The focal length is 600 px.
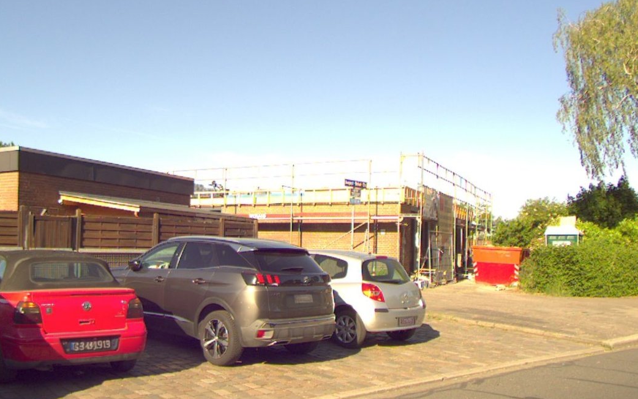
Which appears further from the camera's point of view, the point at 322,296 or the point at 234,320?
the point at 322,296

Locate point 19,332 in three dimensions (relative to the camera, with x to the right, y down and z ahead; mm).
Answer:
(-3000, 1274, 5592)

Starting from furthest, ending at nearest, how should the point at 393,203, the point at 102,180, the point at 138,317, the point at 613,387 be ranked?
the point at 393,203, the point at 102,180, the point at 613,387, the point at 138,317

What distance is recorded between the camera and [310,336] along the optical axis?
28.8ft

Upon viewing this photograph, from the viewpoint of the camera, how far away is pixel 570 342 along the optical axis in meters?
11.3

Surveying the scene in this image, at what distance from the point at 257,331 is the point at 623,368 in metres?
4.97

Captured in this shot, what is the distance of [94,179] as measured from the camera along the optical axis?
1641 cm

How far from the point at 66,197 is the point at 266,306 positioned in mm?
9977

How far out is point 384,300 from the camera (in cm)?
963

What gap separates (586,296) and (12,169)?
1621cm

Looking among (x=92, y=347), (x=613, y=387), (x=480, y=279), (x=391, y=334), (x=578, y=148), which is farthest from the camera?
(x=578, y=148)

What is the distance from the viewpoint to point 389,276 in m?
9.89

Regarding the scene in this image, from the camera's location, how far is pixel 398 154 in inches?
853

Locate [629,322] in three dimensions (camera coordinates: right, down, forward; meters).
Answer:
(6.27, 2.48, 13.50)

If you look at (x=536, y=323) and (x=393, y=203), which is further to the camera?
(x=393, y=203)

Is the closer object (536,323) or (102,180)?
(536,323)

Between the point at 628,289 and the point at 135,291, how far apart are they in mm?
19498

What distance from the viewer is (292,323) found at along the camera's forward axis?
7.68 metres

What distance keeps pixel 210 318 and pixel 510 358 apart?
4519 mm

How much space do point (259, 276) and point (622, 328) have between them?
841 cm

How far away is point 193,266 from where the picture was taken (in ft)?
26.3

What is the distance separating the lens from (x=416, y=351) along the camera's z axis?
9244mm

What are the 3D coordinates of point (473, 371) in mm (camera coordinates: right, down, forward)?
(1941, 2126, 8021)
